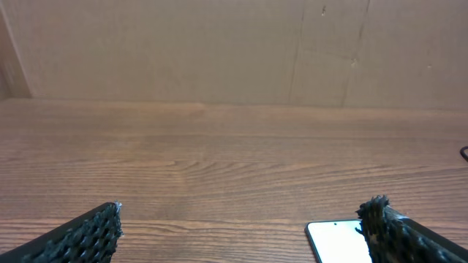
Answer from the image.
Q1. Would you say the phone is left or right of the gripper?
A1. right

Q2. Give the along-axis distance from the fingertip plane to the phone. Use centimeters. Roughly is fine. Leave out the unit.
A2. 12

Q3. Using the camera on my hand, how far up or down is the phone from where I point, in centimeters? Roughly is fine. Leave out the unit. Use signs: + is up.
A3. -16

